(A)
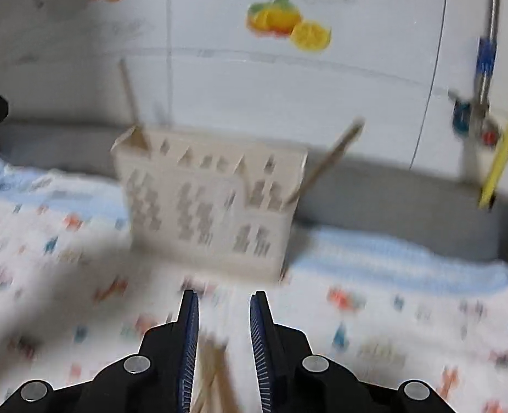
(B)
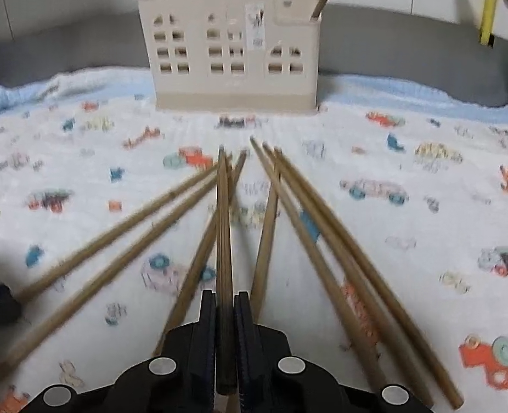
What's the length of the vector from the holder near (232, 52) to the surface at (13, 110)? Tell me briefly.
Estimated: 39.9 centimetres.
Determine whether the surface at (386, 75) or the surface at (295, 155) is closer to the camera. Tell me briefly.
The nearer one is the surface at (295, 155).
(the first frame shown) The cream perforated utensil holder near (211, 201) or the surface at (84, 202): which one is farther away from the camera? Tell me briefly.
My answer is the surface at (84, 202).
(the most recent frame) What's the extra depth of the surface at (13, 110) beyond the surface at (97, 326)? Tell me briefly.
Roughly 27.6 centimetres.
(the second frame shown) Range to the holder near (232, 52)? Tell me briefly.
Roughly 32.7 centimetres.
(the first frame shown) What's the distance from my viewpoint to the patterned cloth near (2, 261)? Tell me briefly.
It's 35.7 centimetres away.
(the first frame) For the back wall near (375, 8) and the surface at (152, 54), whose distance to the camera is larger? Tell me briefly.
The surface at (152, 54) is further away.
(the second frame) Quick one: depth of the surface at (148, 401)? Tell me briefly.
It's 6.2 centimetres away.
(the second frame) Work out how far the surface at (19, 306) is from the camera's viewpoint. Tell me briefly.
I'd say 16.9 centimetres.
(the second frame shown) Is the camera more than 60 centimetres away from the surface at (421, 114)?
no
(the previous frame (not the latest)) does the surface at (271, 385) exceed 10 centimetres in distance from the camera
no
